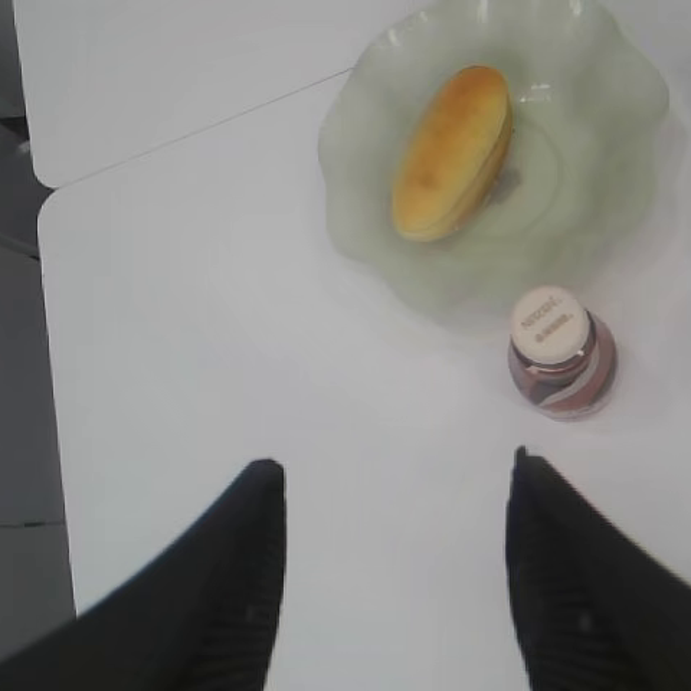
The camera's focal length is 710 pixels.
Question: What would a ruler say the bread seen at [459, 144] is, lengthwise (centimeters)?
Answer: About 11.9 centimeters.

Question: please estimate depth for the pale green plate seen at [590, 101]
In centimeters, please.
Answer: Roughly 46.1 centimeters from the viewpoint.

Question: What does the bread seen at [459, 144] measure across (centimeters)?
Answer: It measures about 5.9 centimeters.

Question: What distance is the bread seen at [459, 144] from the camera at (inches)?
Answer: The camera is 17.2 inches from the bread seen at [459, 144].

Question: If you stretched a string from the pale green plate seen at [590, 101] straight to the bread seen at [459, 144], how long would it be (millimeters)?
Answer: It's about 97 millimeters.

